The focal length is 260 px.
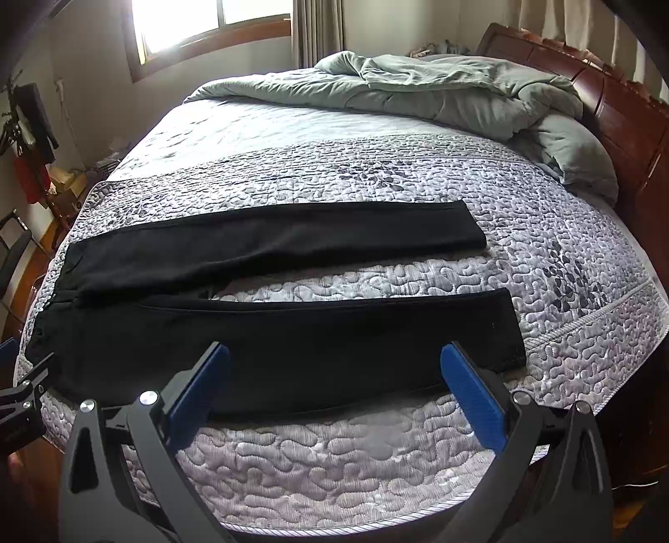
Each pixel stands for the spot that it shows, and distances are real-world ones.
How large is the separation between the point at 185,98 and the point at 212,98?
0.79 m

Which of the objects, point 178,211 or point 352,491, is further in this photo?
point 178,211

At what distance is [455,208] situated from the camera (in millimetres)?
402

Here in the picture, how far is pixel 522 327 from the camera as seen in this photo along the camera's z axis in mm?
284

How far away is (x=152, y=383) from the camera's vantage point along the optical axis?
0.808 feet

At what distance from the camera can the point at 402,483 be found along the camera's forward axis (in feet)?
0.63

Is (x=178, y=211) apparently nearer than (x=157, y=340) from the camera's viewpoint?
No

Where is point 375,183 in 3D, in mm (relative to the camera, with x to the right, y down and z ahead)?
(77, -179, 481)

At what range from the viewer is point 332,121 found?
75.7 cm

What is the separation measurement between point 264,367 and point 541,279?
42.6 cm

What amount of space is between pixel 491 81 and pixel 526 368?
0.83 metres

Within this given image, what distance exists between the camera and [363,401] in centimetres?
25.1

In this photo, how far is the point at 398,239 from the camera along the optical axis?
0.37 meters

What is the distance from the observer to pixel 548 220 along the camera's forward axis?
401 millimetres

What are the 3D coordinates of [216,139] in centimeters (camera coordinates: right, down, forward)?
(-41.5, -47.2, 73.5)

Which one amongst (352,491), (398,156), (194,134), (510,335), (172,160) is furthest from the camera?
(194,134)

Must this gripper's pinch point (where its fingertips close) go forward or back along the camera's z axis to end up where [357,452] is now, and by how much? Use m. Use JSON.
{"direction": "forward", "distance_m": 0.088}

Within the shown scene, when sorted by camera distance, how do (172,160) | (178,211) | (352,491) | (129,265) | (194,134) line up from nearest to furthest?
(352,491) → (129,265) → (178,211) → (172,160) → (194,134)

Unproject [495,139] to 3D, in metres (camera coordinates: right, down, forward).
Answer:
(0.515, -0.440, 0.631)

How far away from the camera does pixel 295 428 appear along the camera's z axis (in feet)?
0.77

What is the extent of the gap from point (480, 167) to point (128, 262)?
79.5 cm

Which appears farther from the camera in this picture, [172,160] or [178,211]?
[172,160]

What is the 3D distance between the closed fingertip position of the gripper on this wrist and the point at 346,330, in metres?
0.17

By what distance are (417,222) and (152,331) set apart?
17.07 inches

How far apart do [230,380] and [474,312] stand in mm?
308

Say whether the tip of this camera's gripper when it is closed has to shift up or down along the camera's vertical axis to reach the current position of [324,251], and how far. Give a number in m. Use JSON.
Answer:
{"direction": "up", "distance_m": 0.069}

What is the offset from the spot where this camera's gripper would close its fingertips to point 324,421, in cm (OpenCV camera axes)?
(-1.4, 11.8, 11.1)
